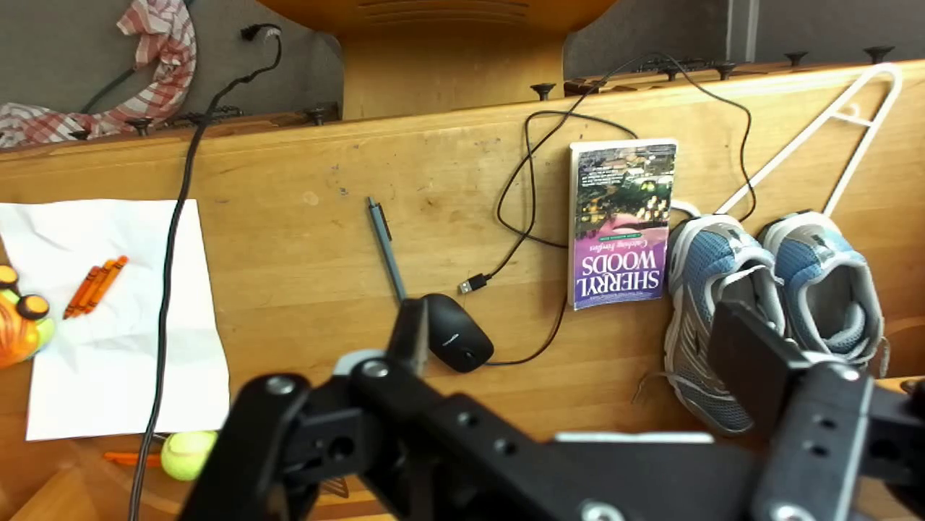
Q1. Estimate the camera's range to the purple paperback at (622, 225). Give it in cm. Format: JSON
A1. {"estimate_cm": 53.4}

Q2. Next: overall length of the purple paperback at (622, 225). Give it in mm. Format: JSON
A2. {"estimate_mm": 170}

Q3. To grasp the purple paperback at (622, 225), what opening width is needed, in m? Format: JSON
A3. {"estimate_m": 0.102}

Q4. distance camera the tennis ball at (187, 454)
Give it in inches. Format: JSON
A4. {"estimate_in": 23.6}

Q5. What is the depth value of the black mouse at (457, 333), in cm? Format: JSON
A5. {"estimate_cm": 58.3}

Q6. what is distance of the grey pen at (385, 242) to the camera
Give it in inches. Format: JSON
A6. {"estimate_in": 22.1}

